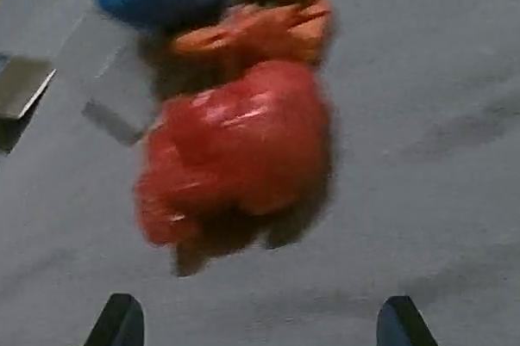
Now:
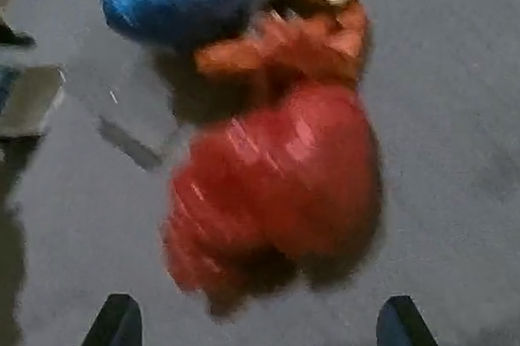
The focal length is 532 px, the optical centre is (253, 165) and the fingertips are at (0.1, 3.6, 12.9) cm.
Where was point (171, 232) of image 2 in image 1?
[143, 194]
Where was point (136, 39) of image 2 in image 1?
[123, 20]
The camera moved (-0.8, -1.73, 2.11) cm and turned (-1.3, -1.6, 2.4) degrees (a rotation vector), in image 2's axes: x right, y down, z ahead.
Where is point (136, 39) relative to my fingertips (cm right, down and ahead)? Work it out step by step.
Same point in image 1: (123, 20)
Lens distortion: too large to triangulate
Depth ≈ 22.2 cm
Right of the camera ≈ -5.1 cm
Down from the camera ≈ -5.5 cm
From the fingertips = (right, down, depth) − fingertips = (-5.1, -5.5, 22.2) − (0.1, 3.6, 12.9) = (-5.2, -9.1, 9.3) cm
Between the fingers? no
